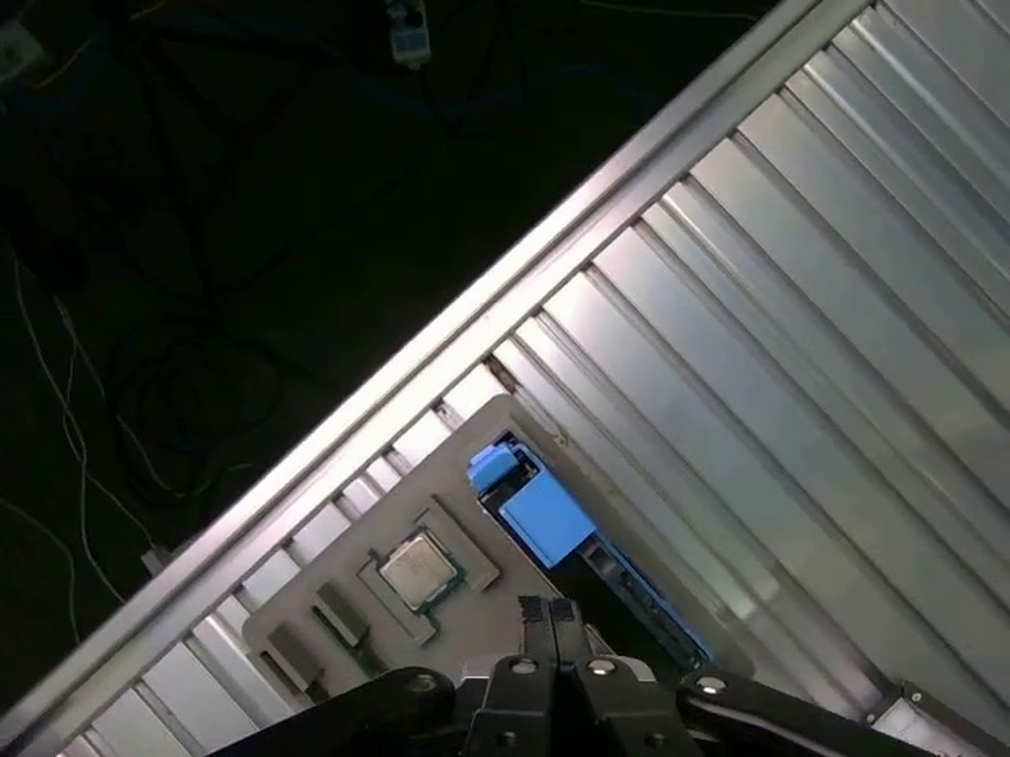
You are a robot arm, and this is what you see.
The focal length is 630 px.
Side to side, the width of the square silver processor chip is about 0.032m.
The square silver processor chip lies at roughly 0.341m from the camera.
